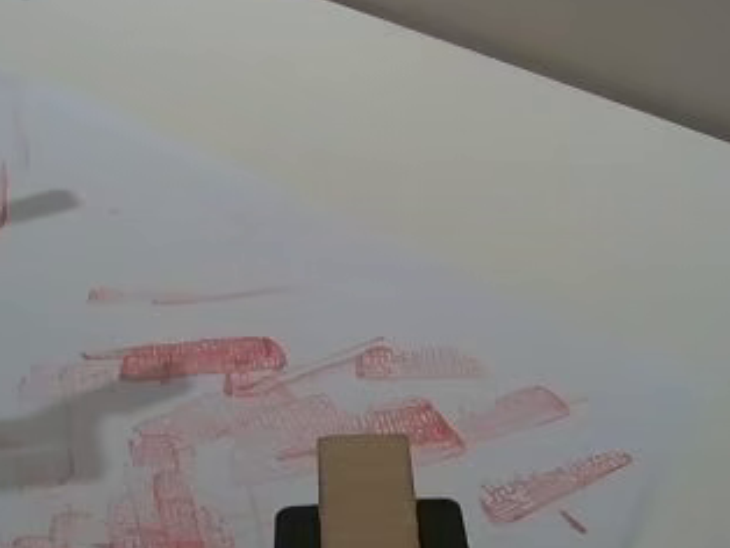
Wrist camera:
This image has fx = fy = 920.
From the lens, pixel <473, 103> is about 355 mm away.
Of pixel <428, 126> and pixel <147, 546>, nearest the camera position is pixel <147, 546>.
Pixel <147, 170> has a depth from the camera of 302 mm.
